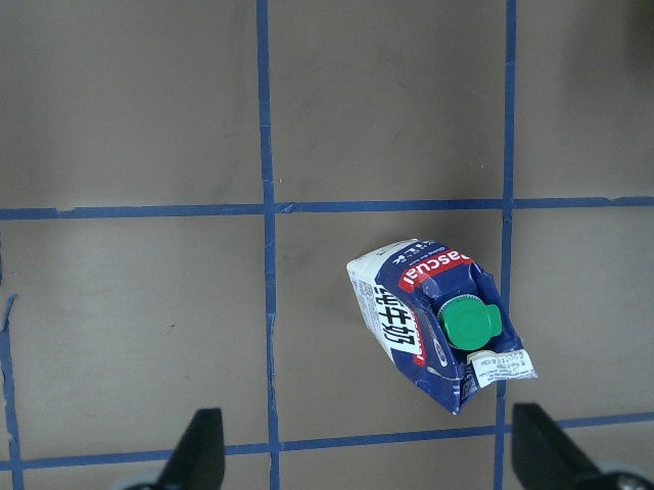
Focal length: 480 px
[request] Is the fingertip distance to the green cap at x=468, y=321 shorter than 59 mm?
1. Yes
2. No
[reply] 2.
